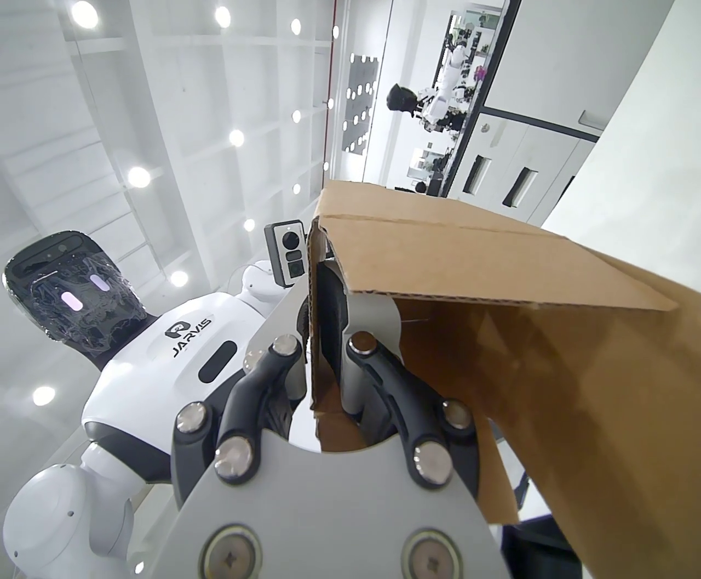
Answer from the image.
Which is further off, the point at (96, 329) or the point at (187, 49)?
point at (187, 49)

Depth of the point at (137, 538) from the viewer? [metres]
3.29

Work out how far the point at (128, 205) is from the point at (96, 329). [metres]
3.17

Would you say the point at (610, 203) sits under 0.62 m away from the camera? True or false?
true

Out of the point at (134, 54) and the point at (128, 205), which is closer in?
point at (134, 54)

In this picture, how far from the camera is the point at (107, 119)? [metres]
2.44

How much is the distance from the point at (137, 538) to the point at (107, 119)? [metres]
5.21

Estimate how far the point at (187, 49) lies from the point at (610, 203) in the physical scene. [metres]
4.13

